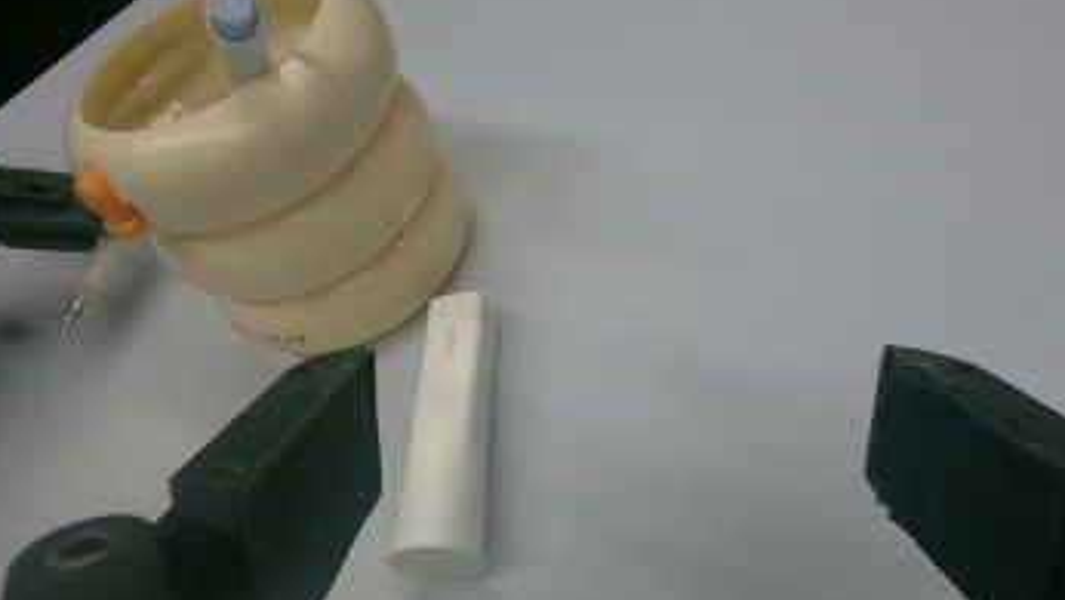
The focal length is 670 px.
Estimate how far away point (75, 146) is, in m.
0.19
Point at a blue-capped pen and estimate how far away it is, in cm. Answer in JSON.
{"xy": [232, 13], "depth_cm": 15.4}
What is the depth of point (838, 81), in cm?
26.1
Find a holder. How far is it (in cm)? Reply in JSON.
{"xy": [263, 173], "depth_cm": 17.7}
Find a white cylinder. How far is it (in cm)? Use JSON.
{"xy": [444, 429], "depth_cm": 19.1}
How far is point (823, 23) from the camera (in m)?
0.28
